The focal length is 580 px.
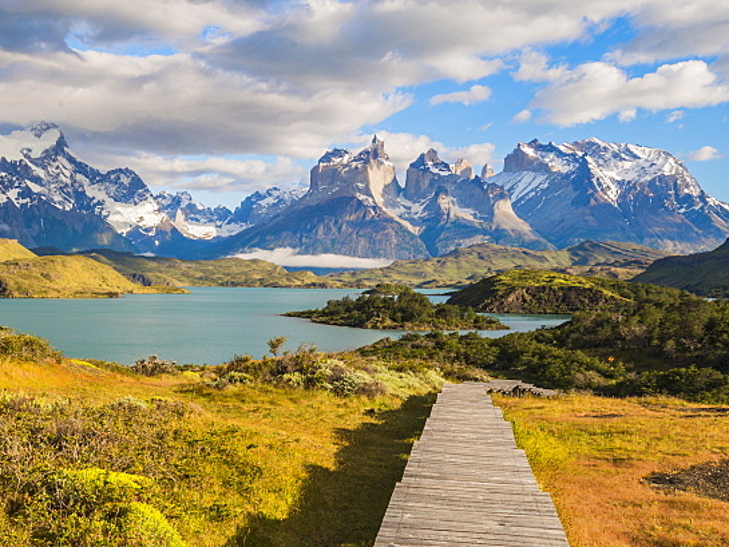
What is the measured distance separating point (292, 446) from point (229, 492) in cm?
647

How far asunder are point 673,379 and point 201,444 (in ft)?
130

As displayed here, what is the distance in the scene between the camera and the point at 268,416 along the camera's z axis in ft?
92.6

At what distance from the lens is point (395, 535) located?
12033 millimetres

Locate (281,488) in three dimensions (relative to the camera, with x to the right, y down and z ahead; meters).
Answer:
(-2.56, 6.47, 16.74)

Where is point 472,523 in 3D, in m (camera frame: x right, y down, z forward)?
(2.23, 5.50, 12.90)

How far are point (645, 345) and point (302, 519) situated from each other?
62118mm

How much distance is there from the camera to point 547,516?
44.0 feet

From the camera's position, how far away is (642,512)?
57.4ft

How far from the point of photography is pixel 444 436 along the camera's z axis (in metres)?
21.7

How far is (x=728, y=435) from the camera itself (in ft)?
91.0

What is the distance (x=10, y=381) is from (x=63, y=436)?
19675mm

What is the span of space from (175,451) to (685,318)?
64.4 metres

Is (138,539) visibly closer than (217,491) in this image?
Yes

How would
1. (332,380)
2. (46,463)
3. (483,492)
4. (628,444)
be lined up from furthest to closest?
(332,380), (628,444), (483,492), (46,463)

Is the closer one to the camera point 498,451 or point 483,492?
point 483,492

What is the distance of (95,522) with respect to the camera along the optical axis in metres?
10.6

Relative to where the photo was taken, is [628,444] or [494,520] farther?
[628,444]

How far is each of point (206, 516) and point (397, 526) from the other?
15.4ft

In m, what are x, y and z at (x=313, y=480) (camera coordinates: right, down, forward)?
(-1.76, 6.77, 18.36)

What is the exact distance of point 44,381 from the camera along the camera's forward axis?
104ft

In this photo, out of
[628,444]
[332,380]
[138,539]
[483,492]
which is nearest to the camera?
[138,539]

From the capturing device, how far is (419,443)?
20.4m
